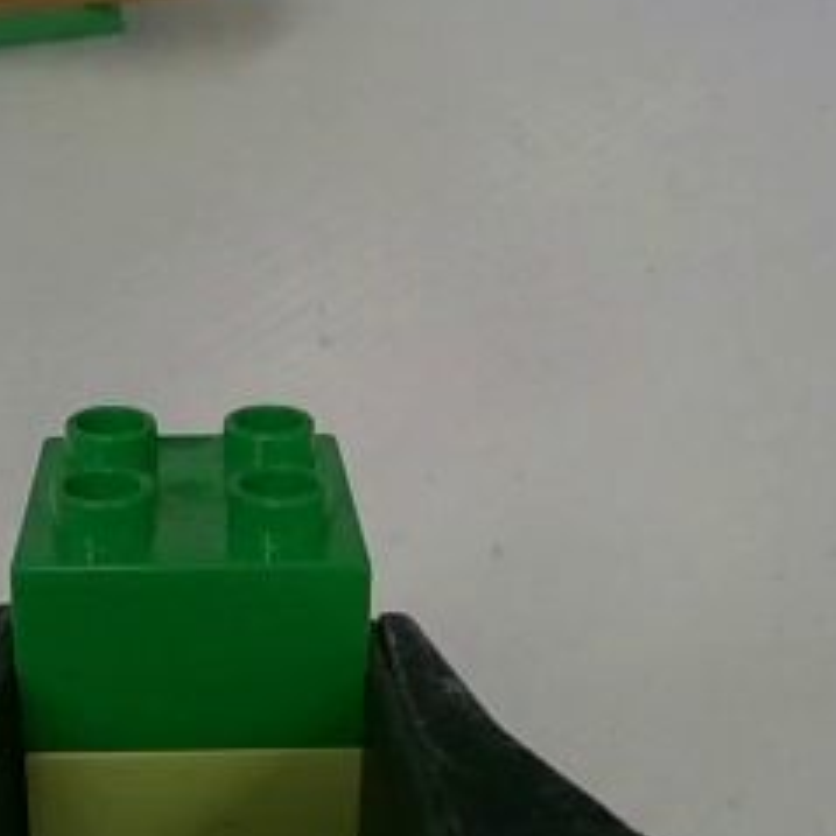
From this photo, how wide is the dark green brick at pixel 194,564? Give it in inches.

Close to 1.2 in.

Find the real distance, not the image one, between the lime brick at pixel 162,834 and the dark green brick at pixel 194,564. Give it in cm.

2.8 cm or so.

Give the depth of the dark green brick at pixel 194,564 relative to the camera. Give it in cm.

Roughly 11.6 cm.

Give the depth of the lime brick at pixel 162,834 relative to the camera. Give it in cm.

It's 12.8 cm away.

